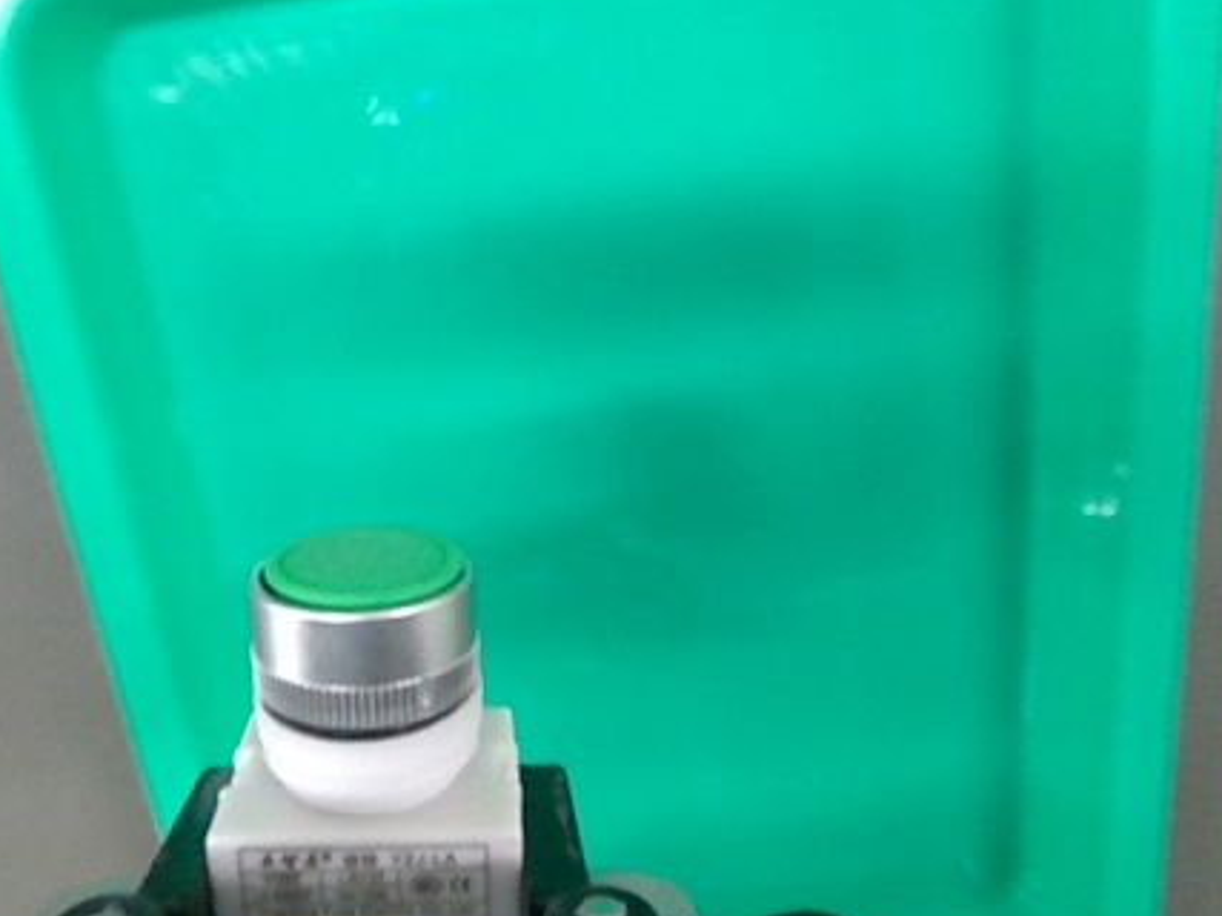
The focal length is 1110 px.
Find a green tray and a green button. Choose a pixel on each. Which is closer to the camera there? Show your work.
Green tray: at (671, 201), depth ≈ 26.9 cm
Green button: at (362, 568), depth ≈ 14.4 cm
Compare the depths: 14.4 < 26.9
Answer: green button
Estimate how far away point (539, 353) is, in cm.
28.1
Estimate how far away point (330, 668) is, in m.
0.13
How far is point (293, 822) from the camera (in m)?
0.14
